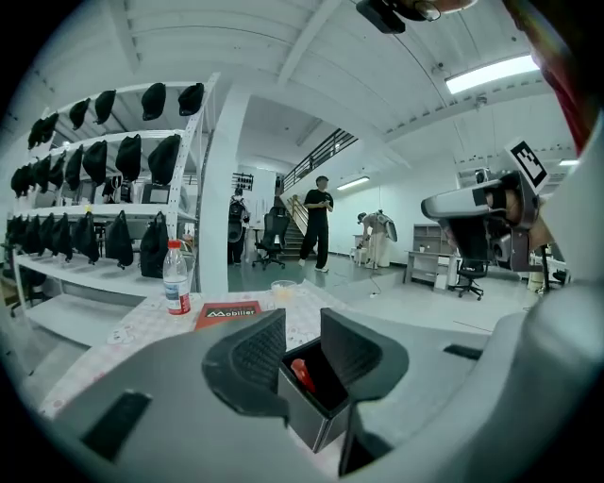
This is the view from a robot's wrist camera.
Q1. Which is nearest the camera out of pixel (334, 271) and the small cup at (282, 289)?
A1. The small cup at (282, 289) is closer to the camera.

Q2. When you look at this photo, can you tell me which of the two, pixel (423, 236) or pixel (277, 153), is positioned farther away from the camera that took it?
A2. I think pixel (277, 153).

Q3. Give me the range from the camera to pixel (230, 185). Roughly is fine.
A3. Estimated at 1.2 metres.

Q4. Tell me how far into the scene pixel (383, 287) sits, measured from the camera. Roughly is fine.
A4. That's 2.4 metres.

Q5. Please tell me the depth of pixel (330, 264) as seen from the camera. Roughly is fine.
A5. 3.3 metres from the camera.

Q6. Please tell me the depth of pixel (364, 204) as seen from the camera. Roughly is fine.
A6. About 4.0 metres.

